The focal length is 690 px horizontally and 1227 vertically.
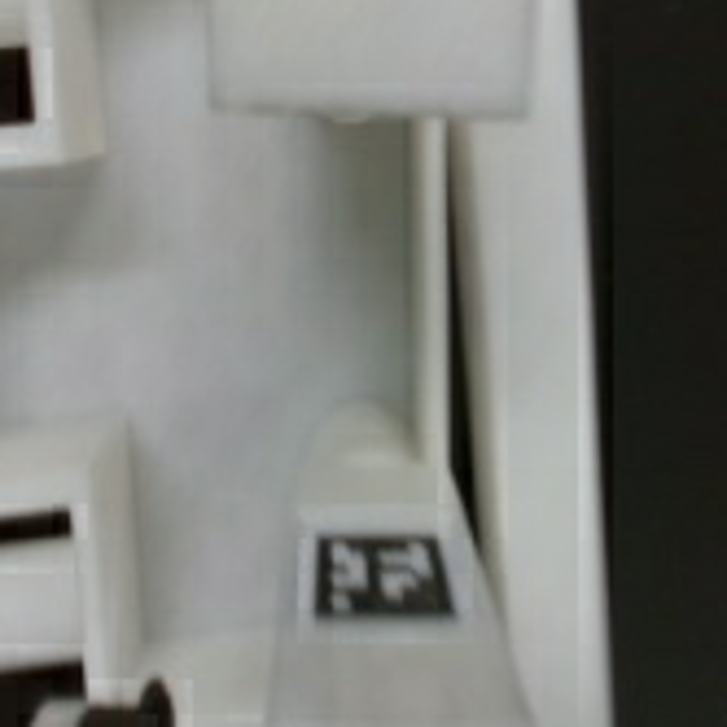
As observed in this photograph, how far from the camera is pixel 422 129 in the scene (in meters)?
0.129

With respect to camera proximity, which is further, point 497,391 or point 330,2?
point 497,391

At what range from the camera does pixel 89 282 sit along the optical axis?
0.153 metres

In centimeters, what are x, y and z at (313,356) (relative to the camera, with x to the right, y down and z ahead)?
(-1.1, -0.1, 15.7)

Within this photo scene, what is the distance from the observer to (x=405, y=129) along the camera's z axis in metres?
0.152

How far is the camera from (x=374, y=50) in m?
0.064

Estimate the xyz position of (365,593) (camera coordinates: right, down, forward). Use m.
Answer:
(0.000, 0.019, 0.099)

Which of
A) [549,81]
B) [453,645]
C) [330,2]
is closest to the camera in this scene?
[330,2]

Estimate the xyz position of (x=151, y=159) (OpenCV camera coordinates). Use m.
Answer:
(-0.045, -0.024, 0.150)

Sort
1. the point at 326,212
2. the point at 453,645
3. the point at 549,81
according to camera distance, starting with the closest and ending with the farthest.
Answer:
the point at 453,645 → the point at 549,81 → the point at 326,212

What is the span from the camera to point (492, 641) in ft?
0.293

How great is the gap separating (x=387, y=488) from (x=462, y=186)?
3.5 cm

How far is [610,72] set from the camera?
0.154 metres

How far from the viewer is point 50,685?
6.44 inches

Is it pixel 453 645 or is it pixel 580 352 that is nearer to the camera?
pixel 453 645

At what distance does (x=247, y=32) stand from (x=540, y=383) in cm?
8.3

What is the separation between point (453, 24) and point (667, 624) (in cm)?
13.9

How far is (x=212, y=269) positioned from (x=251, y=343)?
0.49 inches

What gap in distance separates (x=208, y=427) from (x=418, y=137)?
0.199ft

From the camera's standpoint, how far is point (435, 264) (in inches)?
5.14

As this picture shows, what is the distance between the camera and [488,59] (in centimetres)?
6.4

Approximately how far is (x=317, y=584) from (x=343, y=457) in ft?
0.121
